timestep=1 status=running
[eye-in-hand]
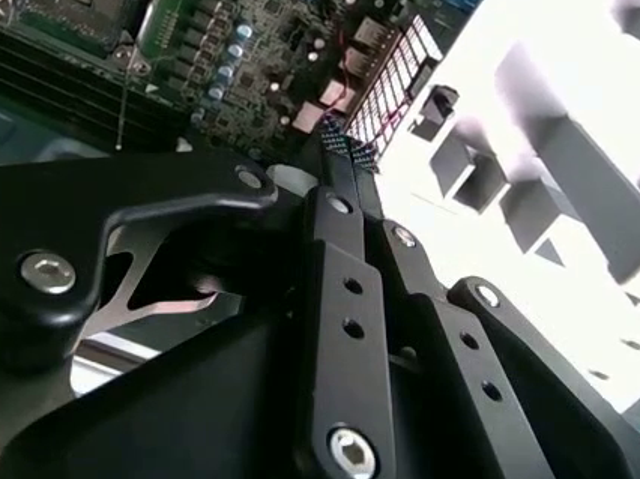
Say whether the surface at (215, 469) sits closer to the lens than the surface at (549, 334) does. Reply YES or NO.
YES
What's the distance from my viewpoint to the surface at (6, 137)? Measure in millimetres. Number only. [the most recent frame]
335
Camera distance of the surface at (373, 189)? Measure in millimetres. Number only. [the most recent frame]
143
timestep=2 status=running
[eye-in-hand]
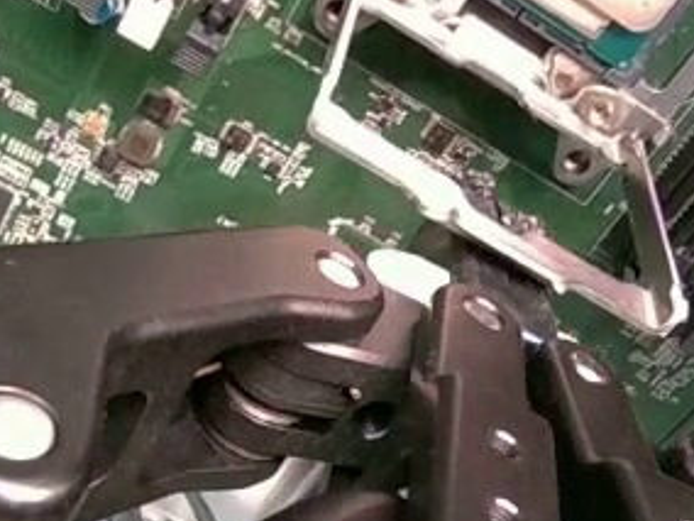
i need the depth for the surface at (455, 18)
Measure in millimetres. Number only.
180
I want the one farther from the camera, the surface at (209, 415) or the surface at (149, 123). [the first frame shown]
surface at (149, 123)
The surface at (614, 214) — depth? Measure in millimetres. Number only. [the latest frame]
202
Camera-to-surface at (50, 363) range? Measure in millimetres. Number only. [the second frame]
77
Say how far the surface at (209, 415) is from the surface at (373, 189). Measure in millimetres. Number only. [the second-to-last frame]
84
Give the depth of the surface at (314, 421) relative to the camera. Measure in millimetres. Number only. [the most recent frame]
111
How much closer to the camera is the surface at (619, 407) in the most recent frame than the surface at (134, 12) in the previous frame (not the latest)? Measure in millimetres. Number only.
197
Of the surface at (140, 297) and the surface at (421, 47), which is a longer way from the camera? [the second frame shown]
surface at (421, 47)
